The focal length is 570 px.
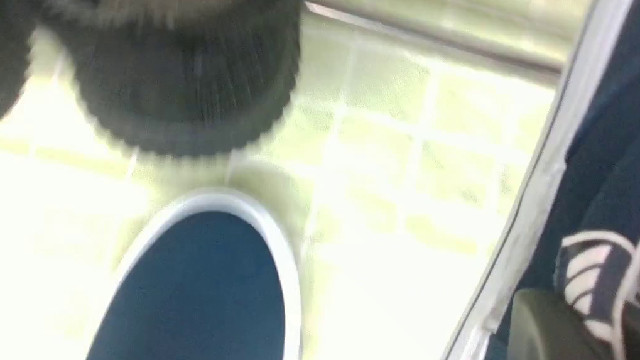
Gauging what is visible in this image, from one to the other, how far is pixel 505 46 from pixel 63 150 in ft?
0.81

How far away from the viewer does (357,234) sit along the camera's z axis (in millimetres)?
310

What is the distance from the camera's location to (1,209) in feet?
0.94

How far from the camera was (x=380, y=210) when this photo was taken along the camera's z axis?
312mm

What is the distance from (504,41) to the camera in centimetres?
32.6

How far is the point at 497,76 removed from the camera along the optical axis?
12.77 inches

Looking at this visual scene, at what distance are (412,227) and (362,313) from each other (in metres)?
0.06

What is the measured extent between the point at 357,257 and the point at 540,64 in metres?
0.15

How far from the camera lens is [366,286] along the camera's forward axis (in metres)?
0.31

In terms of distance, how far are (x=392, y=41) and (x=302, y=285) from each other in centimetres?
14.4

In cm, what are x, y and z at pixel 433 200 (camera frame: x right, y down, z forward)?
(6.3, 1.2, 31.6)

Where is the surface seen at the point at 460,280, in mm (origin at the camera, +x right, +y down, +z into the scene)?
(78, 56, 315)

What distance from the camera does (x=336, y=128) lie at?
31.2cm

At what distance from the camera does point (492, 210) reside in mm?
319

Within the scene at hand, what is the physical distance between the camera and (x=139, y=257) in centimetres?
29.0

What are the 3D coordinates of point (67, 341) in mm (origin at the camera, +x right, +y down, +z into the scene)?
(-128, 82, 290)

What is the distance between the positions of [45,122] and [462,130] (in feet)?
0.72

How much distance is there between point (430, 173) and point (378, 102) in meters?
0.05
